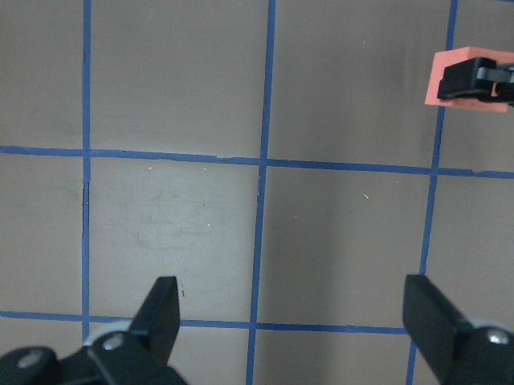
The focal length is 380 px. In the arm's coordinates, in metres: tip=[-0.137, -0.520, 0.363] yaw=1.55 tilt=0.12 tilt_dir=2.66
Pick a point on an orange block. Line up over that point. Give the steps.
Orange block: at (446, 58)
Going straight down, the gripper lands at: (264, 192)
Offset right in the image ≈ 0.195 m
Offset up in the image ≈ 0.153 m
Image right, in the arm's axes = (cos(yaw), sin(yaw)) = (cos(1.55), sin(1.55)) = (0.021, 1.000)
Image up, in the arm's axes = (-sin(yaw), cos(yaw)) = (-1.000, 0.021)
Move = offset right · image right + offset up · image up = 0.195 · (0.021, 1.000) + 0.153 · (-1.000, 0.021) = (-0.149, 0.198) m
Target = tip + move = (-0.137, -0.520) + (-0.149, 0.198) = (-0.286, -0.322) m
Length of the move = √((-0.149)² + 0.198²) = 0.248 m
Lined up already (within 0.02 m)? 0.248 ≥ 0.02, so no
